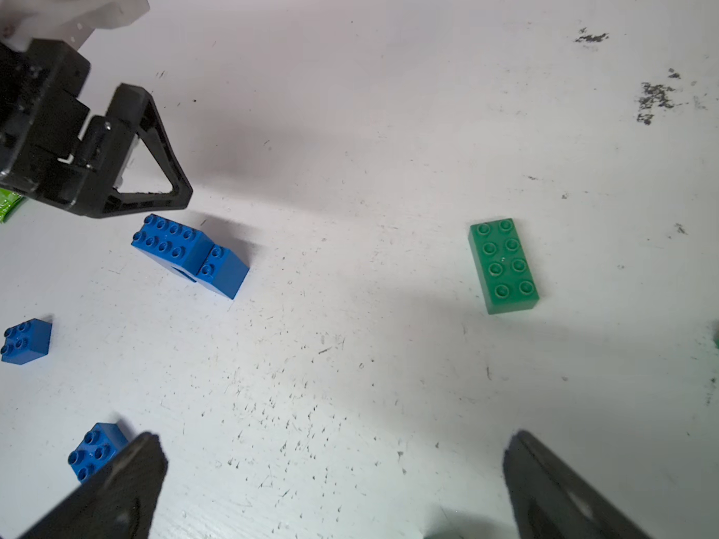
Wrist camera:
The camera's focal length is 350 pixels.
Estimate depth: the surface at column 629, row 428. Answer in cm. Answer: 23.4 cm or so.
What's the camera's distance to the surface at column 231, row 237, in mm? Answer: Close to 343 mm.
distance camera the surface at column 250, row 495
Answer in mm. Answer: I'd say 252 mm.
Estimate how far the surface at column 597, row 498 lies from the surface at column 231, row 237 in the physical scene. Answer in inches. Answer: The distance is about 12.9 in.
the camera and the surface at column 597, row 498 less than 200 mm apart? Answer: Yes.
